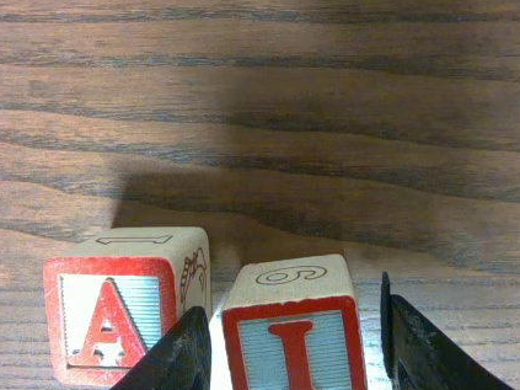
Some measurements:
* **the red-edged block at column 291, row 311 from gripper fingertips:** 14mm
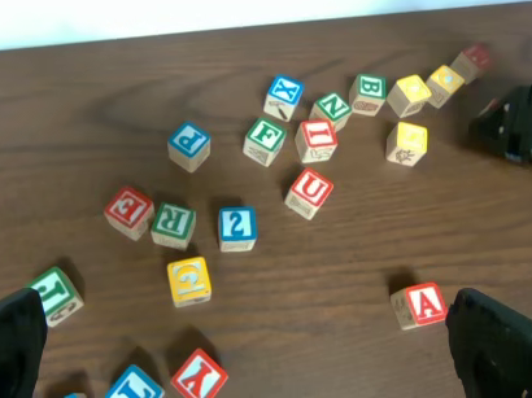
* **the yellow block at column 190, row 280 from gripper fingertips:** 244mm
